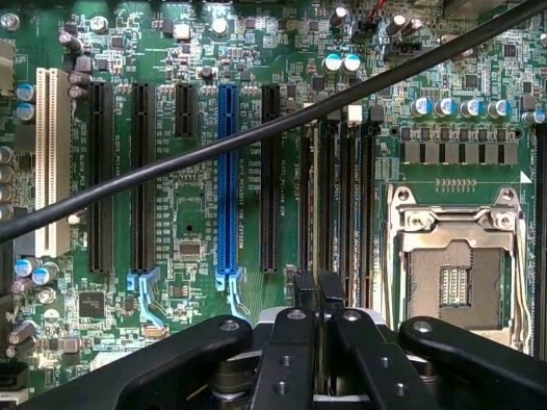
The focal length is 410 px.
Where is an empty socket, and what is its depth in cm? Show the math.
Location: (453, 270)
Edges: (400, 259), (515, 260)
Apparent size = sqrt((515 - 400)^2 + (260 - 259)^2) = 115 px
True size: about 6.1 cm
Distance from the camera = focal length * true size / apparent size = 410 * 6.1 / 115 = 21.7 cm
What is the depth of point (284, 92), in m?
0.20
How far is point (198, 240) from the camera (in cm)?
20.4
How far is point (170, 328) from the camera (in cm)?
20.3
